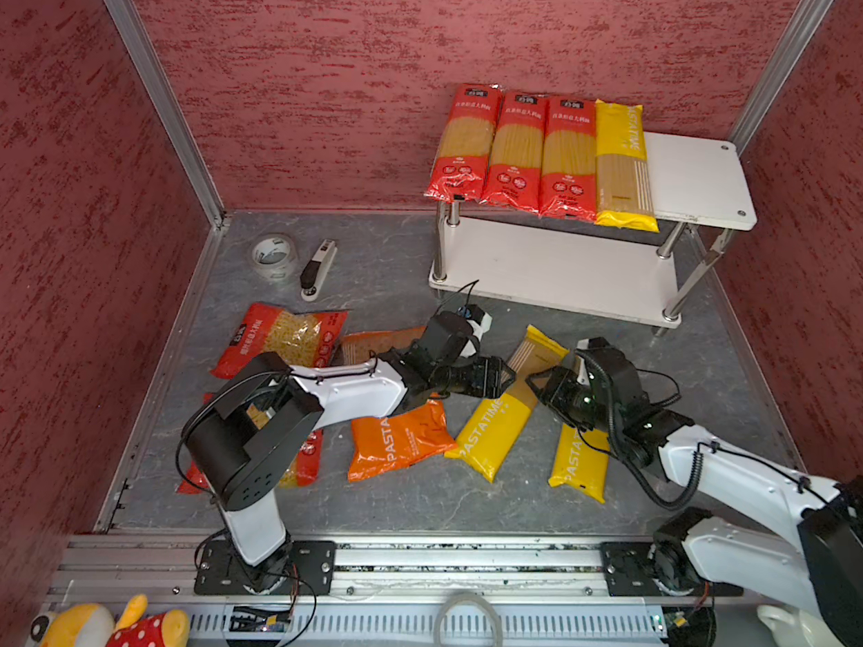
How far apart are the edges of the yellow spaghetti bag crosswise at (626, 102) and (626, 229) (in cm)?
27.8
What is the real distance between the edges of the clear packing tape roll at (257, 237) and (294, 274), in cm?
12.9
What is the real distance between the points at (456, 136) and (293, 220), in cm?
55.8
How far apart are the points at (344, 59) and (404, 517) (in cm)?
81.5
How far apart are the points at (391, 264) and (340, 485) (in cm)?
48.4
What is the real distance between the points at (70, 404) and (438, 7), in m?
0.880
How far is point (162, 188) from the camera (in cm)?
104.5
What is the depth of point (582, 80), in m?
0.985
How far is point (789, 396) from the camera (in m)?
0.943
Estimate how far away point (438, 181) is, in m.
0.765
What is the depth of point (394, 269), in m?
1.136
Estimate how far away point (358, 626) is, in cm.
71.5
